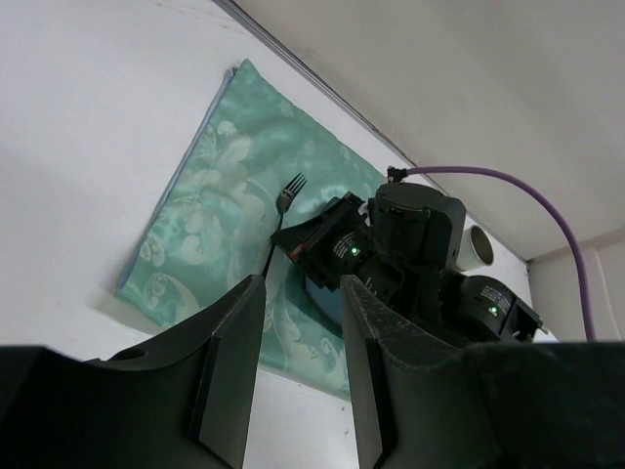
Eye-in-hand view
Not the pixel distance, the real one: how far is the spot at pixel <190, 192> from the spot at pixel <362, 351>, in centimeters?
around 37.8 cm
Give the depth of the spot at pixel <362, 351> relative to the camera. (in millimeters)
around 83 mm
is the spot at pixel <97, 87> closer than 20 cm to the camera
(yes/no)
no
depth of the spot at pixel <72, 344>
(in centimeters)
around 31.3 cm
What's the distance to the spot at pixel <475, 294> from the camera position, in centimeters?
around 30.3 cm
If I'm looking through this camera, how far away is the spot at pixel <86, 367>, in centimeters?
around 4.1 cm
